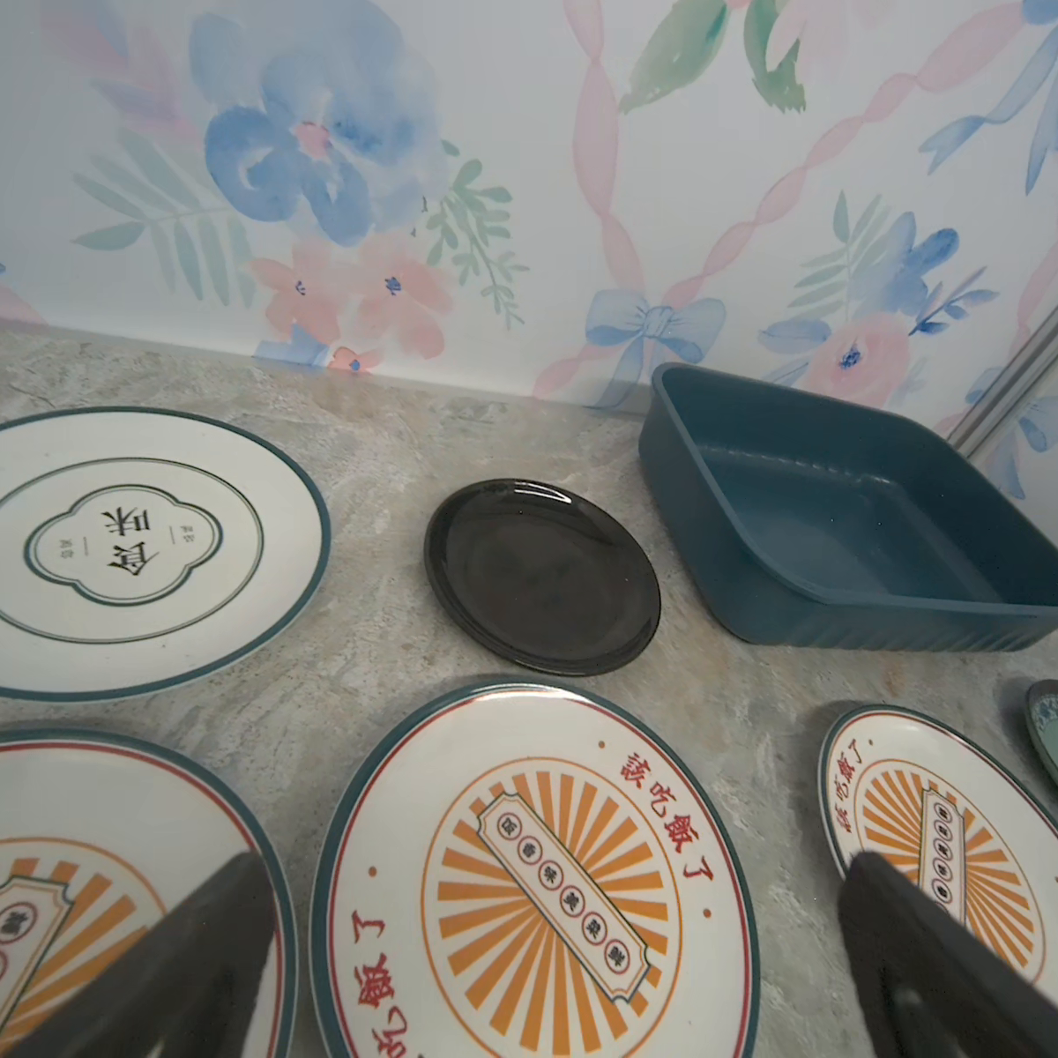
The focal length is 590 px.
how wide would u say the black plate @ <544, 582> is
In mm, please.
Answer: 147
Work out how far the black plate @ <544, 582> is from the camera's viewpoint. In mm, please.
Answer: 369
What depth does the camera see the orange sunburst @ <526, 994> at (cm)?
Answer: 22.1
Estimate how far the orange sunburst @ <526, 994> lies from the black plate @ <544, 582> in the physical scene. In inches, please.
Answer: 7.8
